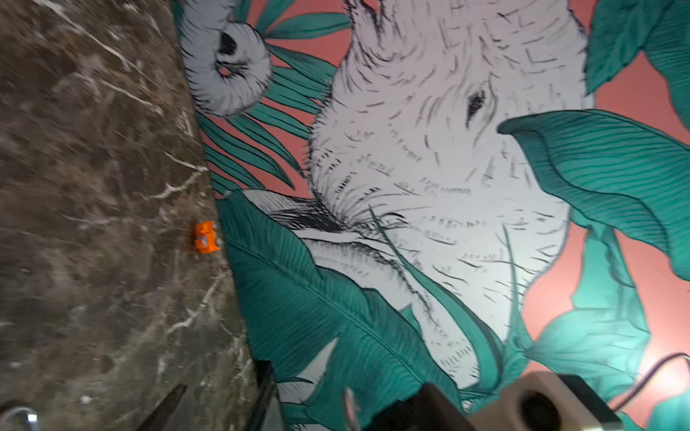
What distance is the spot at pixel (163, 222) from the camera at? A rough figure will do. about 0.37 m
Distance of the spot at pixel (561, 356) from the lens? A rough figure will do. about 0.64 m
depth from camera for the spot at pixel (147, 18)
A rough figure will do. about 0.41 m
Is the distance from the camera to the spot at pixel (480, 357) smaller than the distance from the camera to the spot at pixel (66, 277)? no
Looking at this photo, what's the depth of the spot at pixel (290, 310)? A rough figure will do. about 0.64 m
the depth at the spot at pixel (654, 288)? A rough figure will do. about 0.61 m
